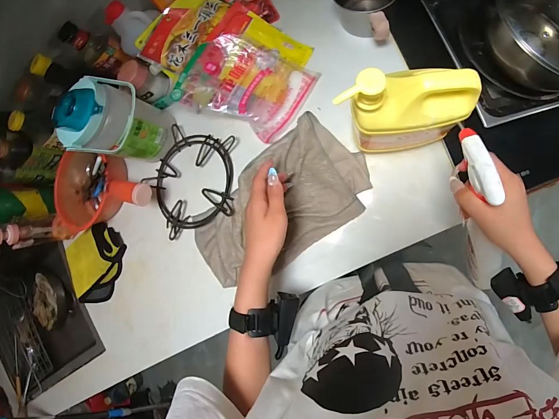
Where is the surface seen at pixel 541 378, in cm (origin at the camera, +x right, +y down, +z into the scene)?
(21.2, 14.0, 19.5)

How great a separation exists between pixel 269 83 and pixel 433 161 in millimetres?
303

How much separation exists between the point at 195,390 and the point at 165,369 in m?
1.444

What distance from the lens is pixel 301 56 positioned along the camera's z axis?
568 mm

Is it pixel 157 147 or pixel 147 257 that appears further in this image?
pixel 147 257

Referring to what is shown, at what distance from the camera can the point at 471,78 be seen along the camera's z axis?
0.307 meters

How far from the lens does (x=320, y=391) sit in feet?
0.760

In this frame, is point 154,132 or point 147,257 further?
point 147,257

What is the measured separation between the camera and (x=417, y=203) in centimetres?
50.7

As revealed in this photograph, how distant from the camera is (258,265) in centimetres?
41.8

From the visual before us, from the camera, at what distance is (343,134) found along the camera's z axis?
1.809ft

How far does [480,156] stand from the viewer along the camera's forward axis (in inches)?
10.79

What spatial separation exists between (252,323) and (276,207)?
0.471 feet

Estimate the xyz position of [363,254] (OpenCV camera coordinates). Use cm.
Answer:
(13.6, 7.2, 53.5)

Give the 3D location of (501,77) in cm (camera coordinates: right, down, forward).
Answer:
(35.1, -24.9, 46.9)

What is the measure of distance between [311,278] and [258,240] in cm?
17.7

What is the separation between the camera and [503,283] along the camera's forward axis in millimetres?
336

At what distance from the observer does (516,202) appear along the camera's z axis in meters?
0.279

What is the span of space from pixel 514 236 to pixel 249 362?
0.336 m

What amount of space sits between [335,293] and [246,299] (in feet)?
0.495
